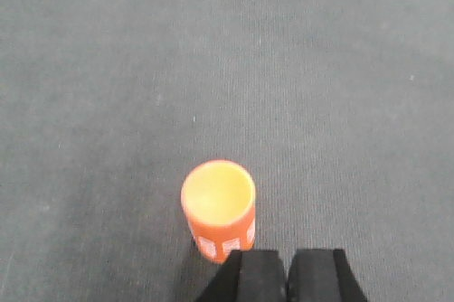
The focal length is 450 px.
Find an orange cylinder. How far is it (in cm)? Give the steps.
Position in the image: (218, 192)
Opposite edges: (188, 222), (254, 197)
Apparent size = sqrt((254 - 188)^2 + (222 - 197)^2) = 71 px
Physical size: about 4.2 cm
Depth = focal length * physical size / apparent size = 450 * 4.2 / 71 = 26.6 cm
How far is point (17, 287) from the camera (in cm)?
31.5
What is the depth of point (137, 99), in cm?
39.8
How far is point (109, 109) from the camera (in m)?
0.392
